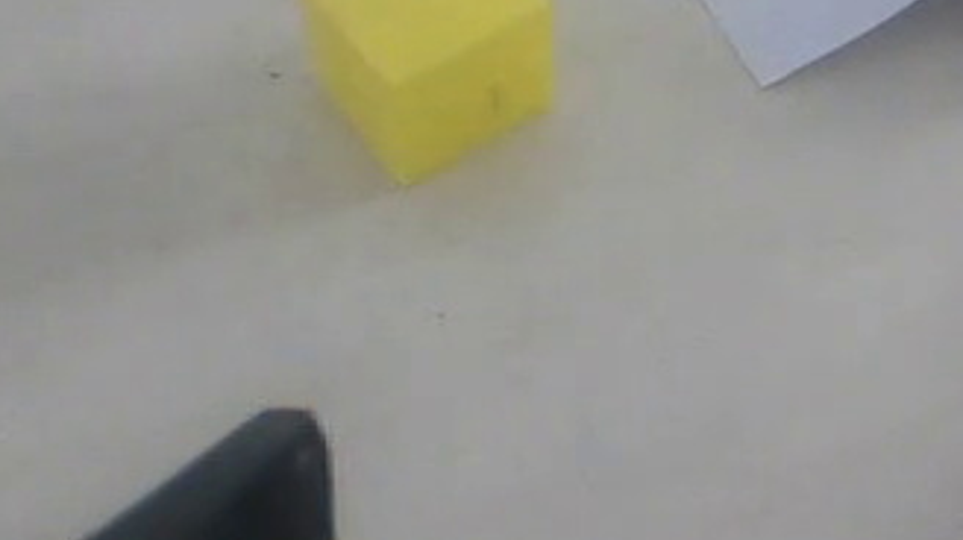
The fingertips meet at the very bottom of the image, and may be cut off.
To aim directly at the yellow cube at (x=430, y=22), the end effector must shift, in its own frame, down.
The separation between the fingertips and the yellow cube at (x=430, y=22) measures 0.347 metres.
